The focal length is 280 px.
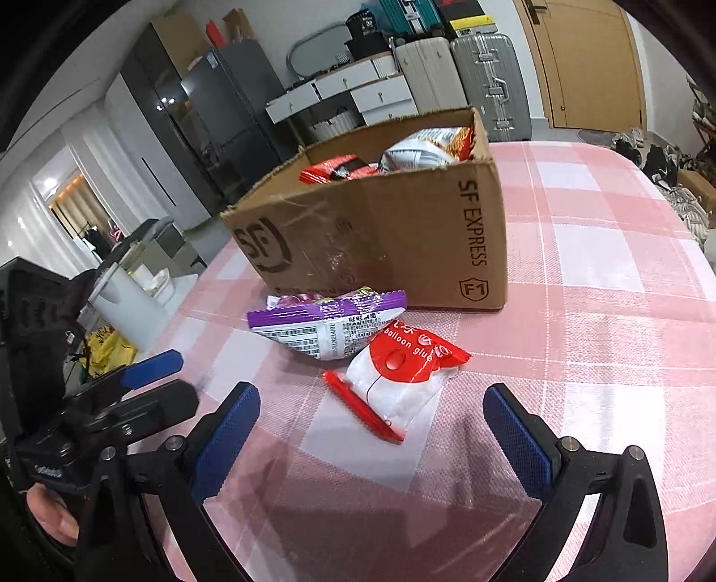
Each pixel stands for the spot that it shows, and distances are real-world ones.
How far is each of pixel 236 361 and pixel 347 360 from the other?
137 millimetres

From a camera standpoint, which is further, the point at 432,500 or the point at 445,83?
the point at 445,83

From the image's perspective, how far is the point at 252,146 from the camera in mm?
1962

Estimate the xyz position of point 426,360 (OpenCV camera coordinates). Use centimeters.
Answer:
(3.3, 3.0, 15.8)

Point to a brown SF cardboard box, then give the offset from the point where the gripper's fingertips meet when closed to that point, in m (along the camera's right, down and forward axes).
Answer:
(381, 241), offset (0.006, -0.079, 0.040)

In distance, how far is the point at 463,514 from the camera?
4.49 inches

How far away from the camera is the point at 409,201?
13.9 centimetres

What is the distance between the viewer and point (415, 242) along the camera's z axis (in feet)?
0.528

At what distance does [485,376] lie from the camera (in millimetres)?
164

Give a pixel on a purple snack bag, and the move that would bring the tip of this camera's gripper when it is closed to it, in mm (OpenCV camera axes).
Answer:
(326, 326), offset (-29, -26, 42)

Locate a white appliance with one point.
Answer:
(125, 300)

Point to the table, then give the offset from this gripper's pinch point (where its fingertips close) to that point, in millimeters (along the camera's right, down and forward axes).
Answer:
(603,268), offset (199, -71, 41)

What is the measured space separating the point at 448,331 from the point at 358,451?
0.347ft

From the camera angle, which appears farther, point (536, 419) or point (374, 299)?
point (374, 299)

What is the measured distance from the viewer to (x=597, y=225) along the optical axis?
19.8 cm

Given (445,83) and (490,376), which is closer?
(490,376)

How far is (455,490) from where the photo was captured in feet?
0.412

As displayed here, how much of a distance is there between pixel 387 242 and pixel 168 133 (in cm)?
355.0

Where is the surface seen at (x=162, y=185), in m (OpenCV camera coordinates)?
(-2.754, -1.638, 2.579)

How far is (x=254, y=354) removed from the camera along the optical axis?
261mm

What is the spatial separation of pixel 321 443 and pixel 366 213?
15.5 cm
